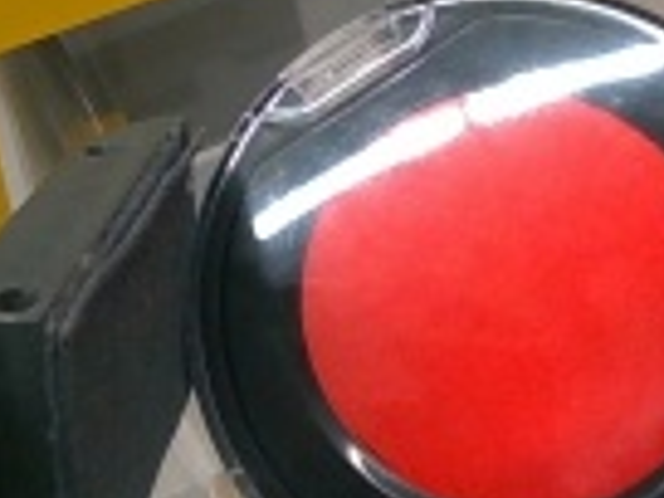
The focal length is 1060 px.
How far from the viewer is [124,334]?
80 mm

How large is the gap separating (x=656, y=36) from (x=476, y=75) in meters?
0.015

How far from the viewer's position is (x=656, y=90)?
0.267 ft

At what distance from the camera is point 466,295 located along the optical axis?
0.261ft

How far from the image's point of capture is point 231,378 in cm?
8.0

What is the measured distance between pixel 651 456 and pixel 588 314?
0.44 inches

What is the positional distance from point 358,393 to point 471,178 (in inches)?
0.72

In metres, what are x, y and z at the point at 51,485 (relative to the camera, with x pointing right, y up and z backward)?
(-0.018, -0.015, -0.072)

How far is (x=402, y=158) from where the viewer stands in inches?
3.23

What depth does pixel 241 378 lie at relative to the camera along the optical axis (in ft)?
0.263

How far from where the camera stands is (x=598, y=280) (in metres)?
0.079

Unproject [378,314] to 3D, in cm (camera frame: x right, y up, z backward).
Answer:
(0.4, -0.5, -8.0)

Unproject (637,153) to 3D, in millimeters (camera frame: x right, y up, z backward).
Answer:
(24, 7, -80)

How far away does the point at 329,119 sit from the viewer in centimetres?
8.3

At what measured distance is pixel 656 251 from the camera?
0.260ft

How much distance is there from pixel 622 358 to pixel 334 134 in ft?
0.091

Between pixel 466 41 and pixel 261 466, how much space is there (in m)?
0.036
